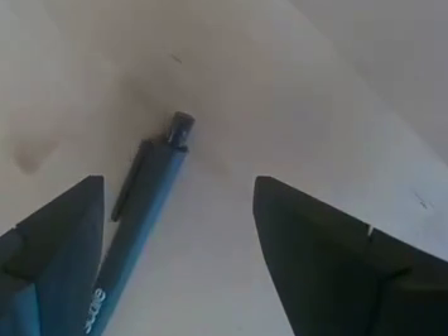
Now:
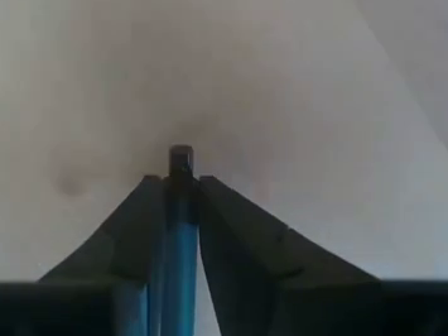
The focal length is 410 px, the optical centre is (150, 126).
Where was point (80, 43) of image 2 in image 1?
[17, 39]
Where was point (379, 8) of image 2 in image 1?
out of view
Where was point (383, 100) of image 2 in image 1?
[290, 41]
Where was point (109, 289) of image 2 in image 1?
on the gripper
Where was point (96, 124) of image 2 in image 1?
[45, 106]
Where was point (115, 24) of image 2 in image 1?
[42, 17]
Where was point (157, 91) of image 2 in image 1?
[89, 69]
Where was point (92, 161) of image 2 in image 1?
[48, 139]
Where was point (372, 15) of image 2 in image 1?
out of view
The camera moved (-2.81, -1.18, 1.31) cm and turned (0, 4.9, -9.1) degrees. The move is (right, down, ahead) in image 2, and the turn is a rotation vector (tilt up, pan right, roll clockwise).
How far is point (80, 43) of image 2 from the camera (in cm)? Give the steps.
In image 1: (17, 39)
Lens distortion: small
Corrected for the turn = (17, 39) rotated by (0, -4.9, 9.1) degrees = (-7, 13)
Disparity in x = -7 - 80 = -87 px
Pixels from centre = -7 - 150 = -157 px
Depth = (focal length * move right - pixels from centre * move ahead) / disparity = (410 * (-2.81) - (-157) * 1.31) / (-87) = (-1152.1 - (-205.67)) / (-87) = -946.43 / (-87) = 10.9 cm
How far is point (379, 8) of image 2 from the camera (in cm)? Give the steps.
In image 1: out of view, so can't triangulate
Estimated depth ≈ 10.3 cm
